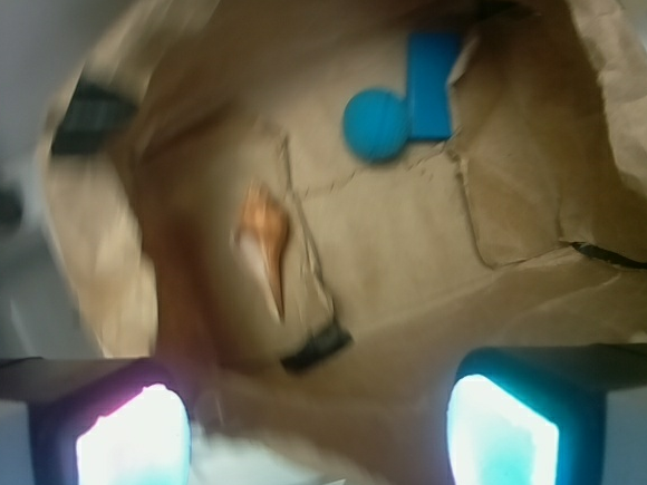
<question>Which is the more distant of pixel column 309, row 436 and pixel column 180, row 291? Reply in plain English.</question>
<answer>I'd go with pixel column 180, row 291.</answer>
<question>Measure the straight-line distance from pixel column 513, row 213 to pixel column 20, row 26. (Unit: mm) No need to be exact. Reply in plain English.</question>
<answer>357 millimetres or so.</answer>
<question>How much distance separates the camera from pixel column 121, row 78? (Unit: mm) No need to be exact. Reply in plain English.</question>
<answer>It's roughly 135 millimetres from the lens.</answer>
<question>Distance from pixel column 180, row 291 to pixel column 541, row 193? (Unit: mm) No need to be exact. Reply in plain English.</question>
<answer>Looks like 235 millimetres.</answer>
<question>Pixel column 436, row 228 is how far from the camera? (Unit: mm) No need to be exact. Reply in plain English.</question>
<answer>Estimated at 235 millimetres.</answer>
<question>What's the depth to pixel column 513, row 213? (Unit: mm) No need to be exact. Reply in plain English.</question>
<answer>229 millimetres, roughly.</answer>
